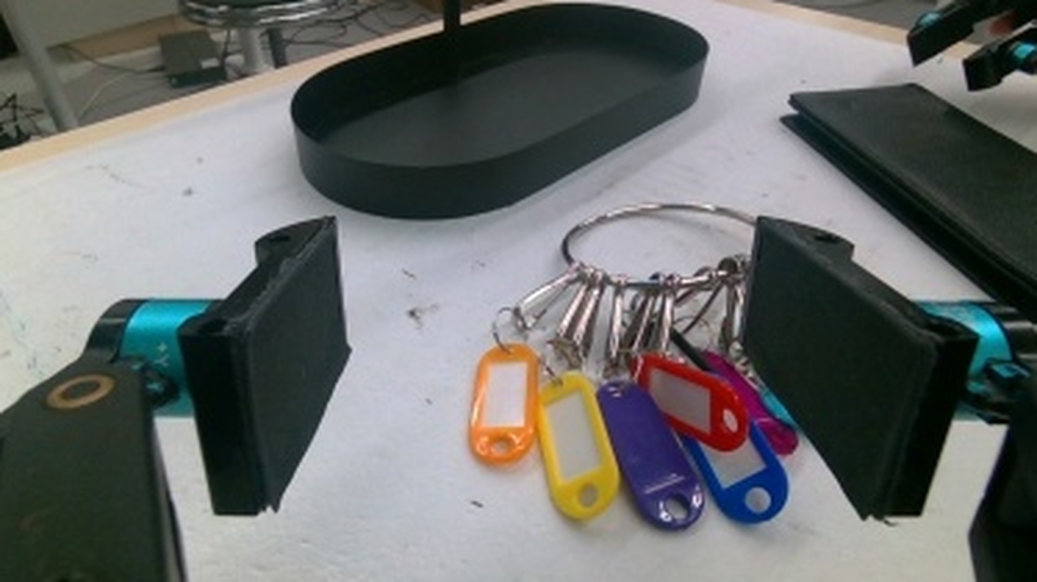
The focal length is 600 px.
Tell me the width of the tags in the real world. About 2.0 cm
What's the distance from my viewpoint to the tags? About 19.3 cm
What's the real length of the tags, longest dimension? About 4.8 cm
